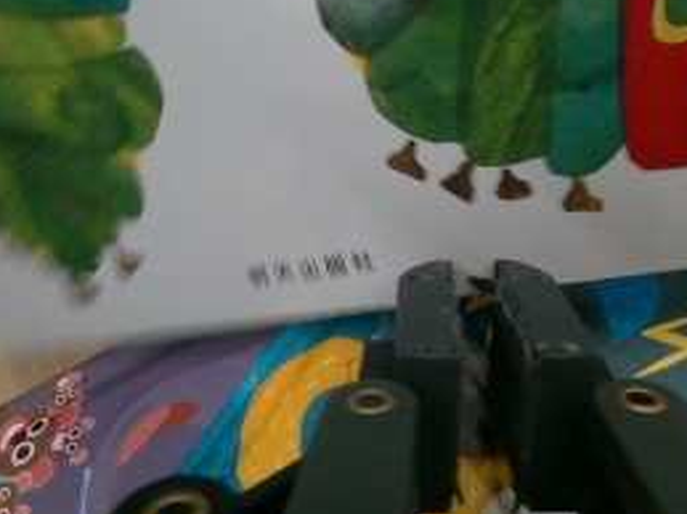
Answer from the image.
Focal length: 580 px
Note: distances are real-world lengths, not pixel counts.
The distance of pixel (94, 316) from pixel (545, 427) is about 9.6 cm.
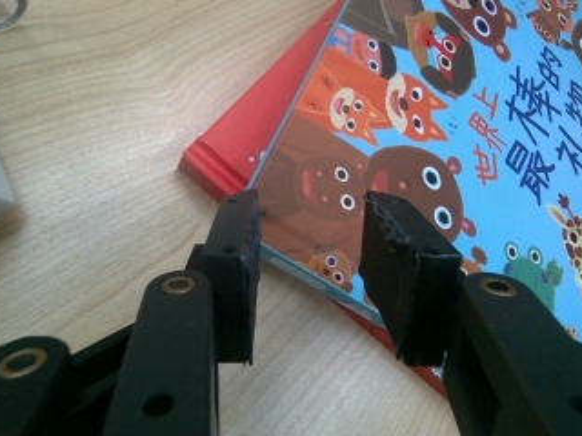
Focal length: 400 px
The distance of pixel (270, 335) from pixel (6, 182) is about 9.0 cm.
